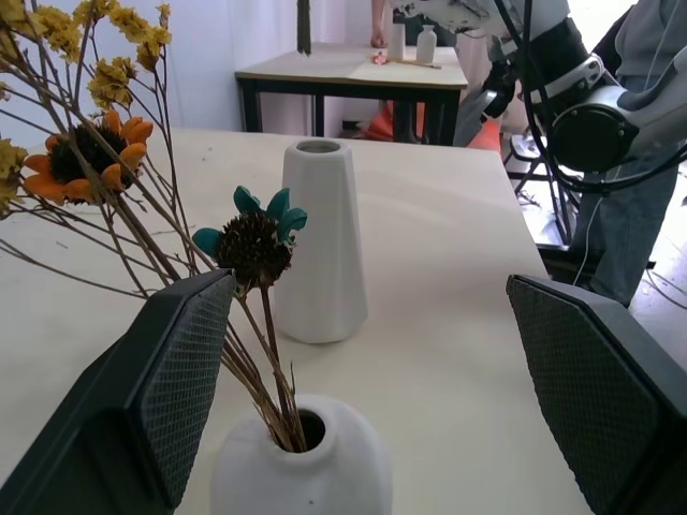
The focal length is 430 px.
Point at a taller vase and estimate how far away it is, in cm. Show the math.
Location: (320, 300)
Edges: (308, 140), (324, 342)
Span in the image = √((324 − 308)² + (342 − 140)²) = 203 px
Physical span ≈ 15.2 cm
Distance = focal length × physical span ÷ span in the image = 430 × 15.2 ÷ 203 = 32.2 cm
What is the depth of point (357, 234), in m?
0.310
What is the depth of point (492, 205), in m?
0.563
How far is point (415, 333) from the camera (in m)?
0.345
